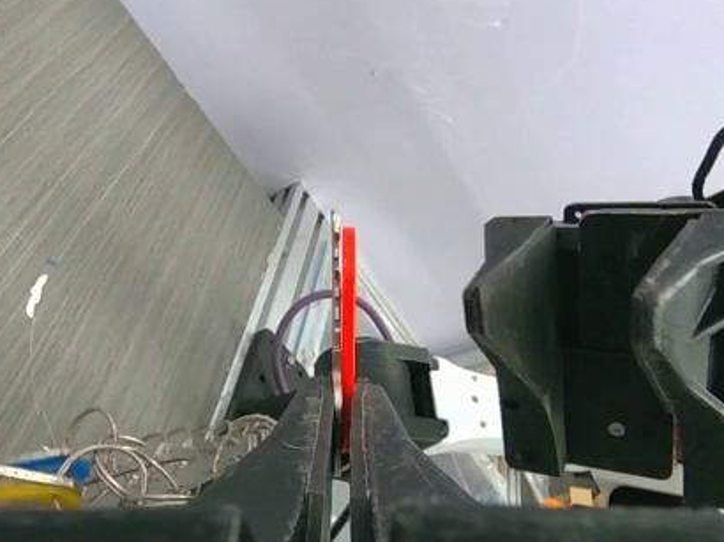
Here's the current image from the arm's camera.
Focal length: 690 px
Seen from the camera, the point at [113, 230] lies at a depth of 0.471 m.
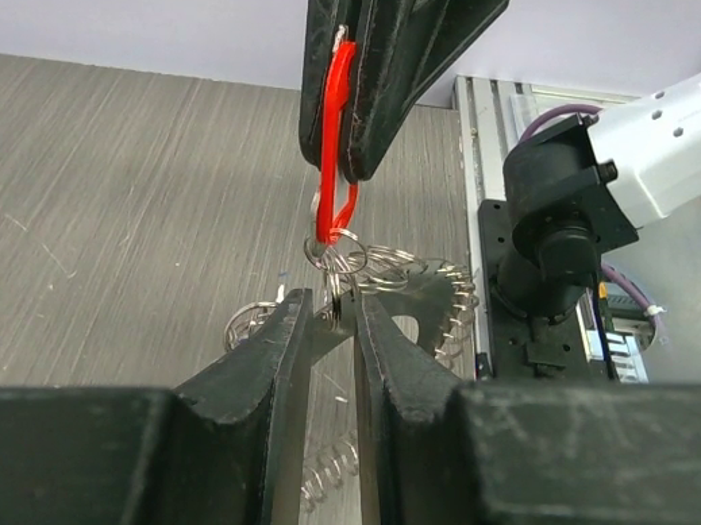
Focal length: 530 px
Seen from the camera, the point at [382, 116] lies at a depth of 0.118 m.
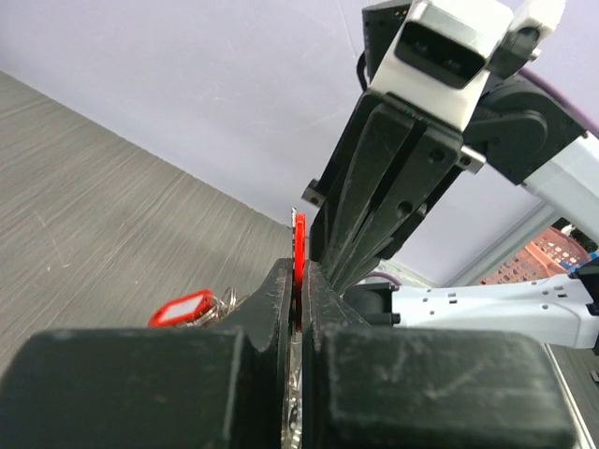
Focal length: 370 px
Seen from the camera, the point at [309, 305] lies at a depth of 0.096 m.
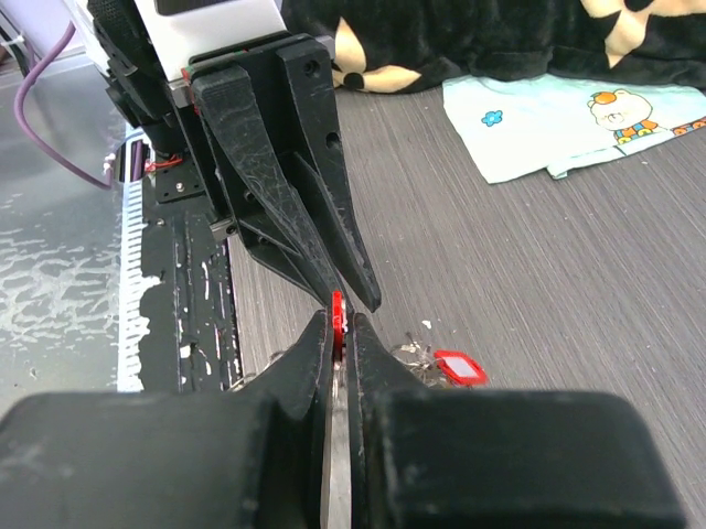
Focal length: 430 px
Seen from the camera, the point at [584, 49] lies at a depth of 0.525 m.
